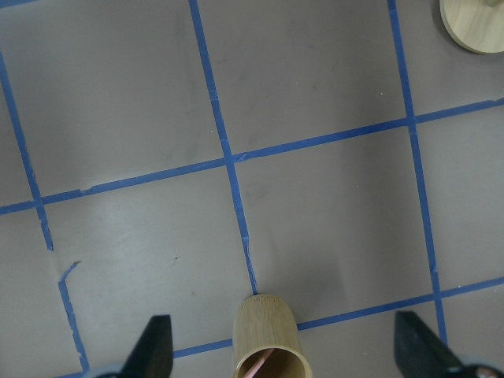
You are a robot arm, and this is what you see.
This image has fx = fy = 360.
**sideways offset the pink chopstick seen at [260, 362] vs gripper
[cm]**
left 0.6 cm

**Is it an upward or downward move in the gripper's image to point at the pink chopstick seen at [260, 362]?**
down

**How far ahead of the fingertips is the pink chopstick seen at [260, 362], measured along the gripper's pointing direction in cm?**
around 23.9 cm

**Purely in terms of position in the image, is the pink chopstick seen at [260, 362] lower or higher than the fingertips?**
lower

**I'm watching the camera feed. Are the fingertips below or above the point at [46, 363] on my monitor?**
above

